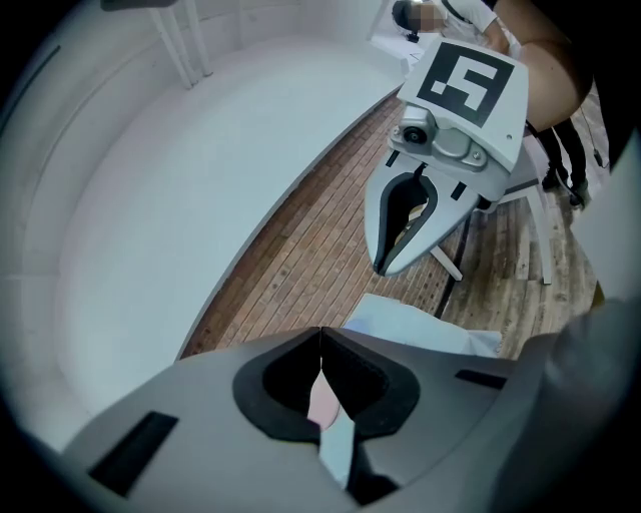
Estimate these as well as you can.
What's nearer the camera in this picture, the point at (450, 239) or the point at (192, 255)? The point at (192, 255)
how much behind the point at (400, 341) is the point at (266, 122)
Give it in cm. About 26.5 centimetres
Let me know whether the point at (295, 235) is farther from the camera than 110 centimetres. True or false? False
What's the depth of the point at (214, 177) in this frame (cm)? About 66.6 centimetres
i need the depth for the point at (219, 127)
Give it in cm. About 68.4 centimetres
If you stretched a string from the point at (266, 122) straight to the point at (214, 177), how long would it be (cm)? About 47.6 centimetres
